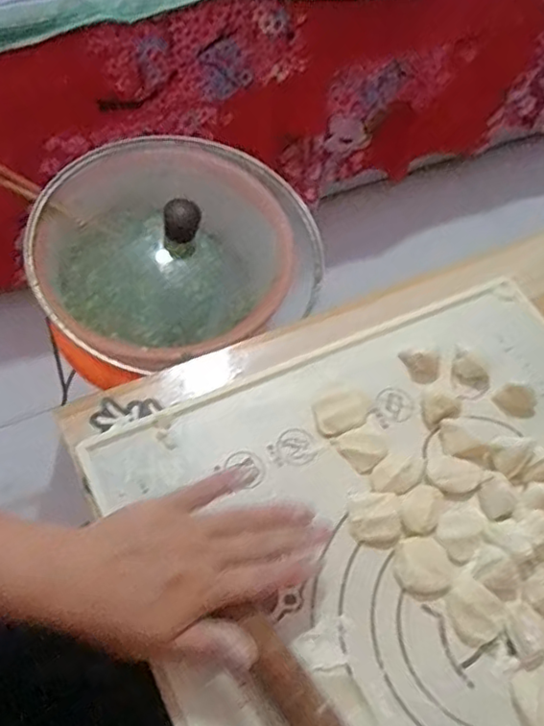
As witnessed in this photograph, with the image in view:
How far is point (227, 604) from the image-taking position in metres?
0.36

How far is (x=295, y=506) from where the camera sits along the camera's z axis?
15.39 inches

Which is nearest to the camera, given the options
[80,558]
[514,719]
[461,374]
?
[80,558]

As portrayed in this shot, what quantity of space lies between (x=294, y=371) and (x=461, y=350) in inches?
5.41

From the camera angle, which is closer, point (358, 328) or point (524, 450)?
point (524, 450)

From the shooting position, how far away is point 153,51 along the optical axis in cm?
87.3

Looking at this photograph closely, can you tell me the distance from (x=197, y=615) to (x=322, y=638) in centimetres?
9.6

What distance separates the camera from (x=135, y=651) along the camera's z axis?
331 millimetres

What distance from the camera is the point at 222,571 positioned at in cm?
35.8

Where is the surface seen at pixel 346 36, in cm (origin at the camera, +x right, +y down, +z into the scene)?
(11.1, -49.5, 101.1)

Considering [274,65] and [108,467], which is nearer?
[108,467]

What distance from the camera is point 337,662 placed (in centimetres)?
38.6

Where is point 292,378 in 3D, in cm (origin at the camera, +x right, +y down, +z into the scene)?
(1.5, 1.4, 49.8)

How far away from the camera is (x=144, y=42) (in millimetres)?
857

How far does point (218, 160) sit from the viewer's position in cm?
78.1

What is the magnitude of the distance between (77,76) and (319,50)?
37.7cm

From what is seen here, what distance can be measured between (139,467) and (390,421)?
0.641 feet

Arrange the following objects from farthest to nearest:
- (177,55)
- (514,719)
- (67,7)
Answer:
1. (177,55)
2. (67,7)
3. (514,719)

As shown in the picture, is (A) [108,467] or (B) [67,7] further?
(B) [67,7]

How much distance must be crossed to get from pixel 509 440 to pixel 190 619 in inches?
10.64

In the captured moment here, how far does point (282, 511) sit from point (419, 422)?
0.16 m

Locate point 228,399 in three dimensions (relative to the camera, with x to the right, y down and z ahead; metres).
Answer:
(-0.034, 0.029, 0.482)

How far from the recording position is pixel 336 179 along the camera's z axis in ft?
4.15
